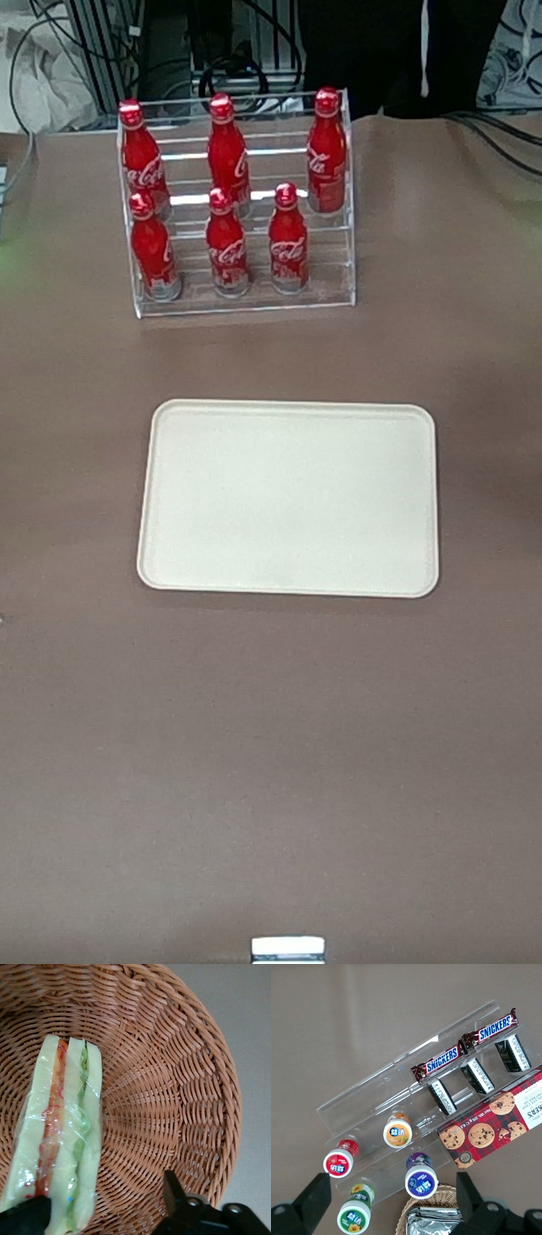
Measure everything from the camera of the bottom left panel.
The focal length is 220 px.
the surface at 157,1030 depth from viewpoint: 20.0 cm
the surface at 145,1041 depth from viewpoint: 20.9 cm
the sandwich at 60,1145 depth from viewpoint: 13.7 cm
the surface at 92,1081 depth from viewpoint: 17.1 cm
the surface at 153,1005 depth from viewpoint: 18.8 cm
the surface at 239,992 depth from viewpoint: 22.5 cm
